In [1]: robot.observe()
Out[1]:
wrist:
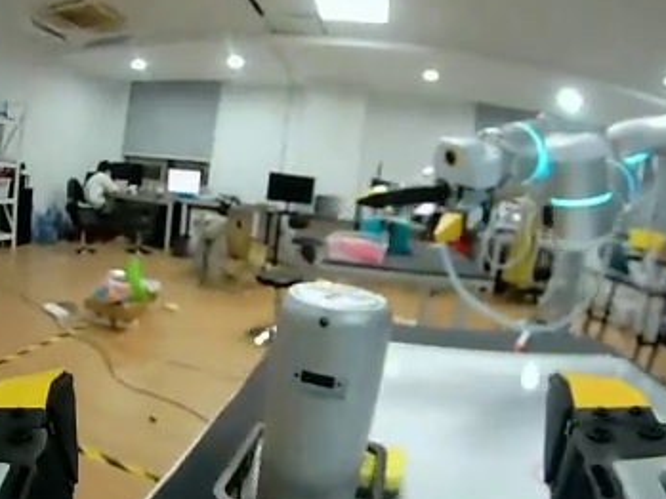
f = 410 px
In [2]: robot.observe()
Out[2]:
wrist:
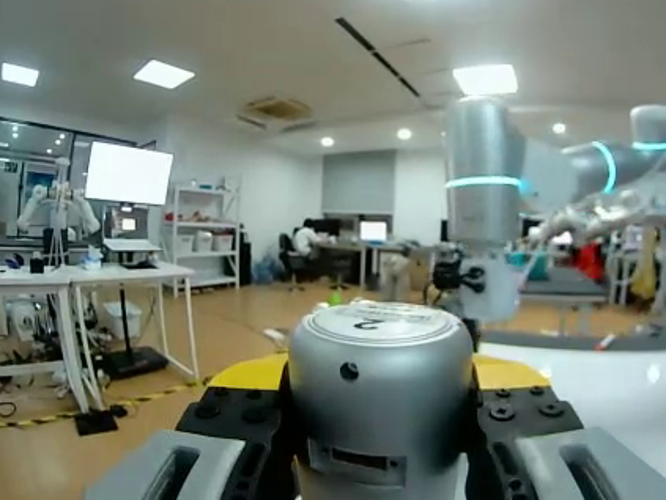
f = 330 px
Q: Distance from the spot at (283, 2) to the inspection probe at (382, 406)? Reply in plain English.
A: The inspection probe at (382, 406) and the spot at (283, 2) sit about 2.7 m from each other.
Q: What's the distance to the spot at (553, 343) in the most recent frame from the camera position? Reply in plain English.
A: The depth of the spot at (553, 343) in the most recent frame is 0.7 m.
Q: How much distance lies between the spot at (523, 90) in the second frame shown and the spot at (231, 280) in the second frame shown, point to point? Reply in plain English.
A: The distance separating the spot at (523, 90) in the second frame shown and the spot at (231, 280) in the second frame shown is roughly 4.7 m.
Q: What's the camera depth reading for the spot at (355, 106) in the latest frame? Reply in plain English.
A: The spot at (355, 106) in the latest frame is at a depth of 4.0 m.
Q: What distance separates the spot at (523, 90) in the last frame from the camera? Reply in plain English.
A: Judging by eye, the spot at (523, 90) in the last frame is 2.9 m from the camera.
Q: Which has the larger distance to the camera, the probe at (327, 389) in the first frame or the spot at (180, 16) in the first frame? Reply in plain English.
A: From the camera's viewpoint, the farther of the probe at (327, 389) in the first frame and the spot at (180, 16) in the first frame is the spot at (180, 16) in the first frame.
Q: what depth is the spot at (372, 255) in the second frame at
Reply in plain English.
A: The distance from the camera to the spot at (372, 255) in the second frame is 5.6 m.
